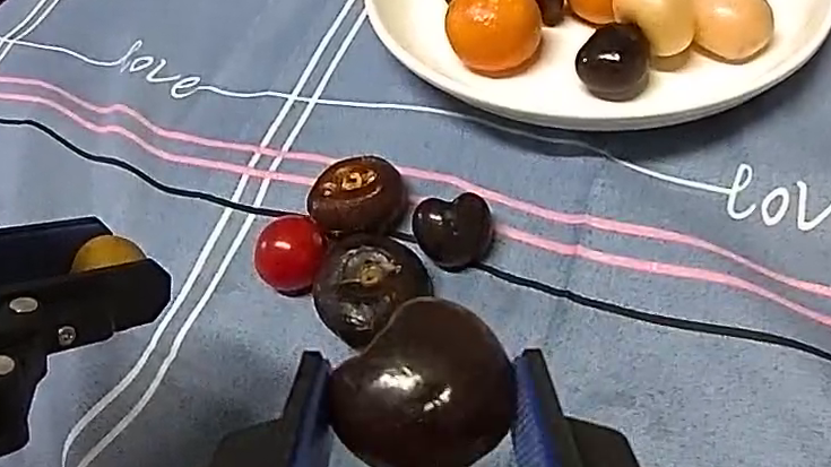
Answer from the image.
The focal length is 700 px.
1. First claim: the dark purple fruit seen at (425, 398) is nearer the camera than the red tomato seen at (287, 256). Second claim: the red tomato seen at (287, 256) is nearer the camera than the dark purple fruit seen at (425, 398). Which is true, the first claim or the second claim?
the first claim
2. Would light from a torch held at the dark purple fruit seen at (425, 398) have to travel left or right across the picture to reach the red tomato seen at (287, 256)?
left
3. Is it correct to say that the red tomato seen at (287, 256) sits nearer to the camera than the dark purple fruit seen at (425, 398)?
no
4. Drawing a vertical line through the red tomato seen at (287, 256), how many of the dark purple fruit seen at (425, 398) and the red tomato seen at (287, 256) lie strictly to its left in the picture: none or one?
none
